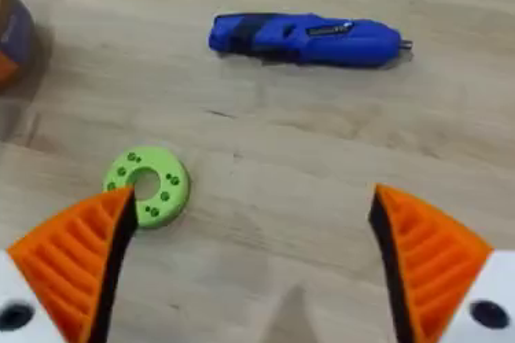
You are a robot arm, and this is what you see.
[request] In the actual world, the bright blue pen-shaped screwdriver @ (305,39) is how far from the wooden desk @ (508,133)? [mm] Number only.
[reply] 227
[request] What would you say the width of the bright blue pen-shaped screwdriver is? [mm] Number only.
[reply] 51
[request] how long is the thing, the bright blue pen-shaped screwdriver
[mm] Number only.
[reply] 216
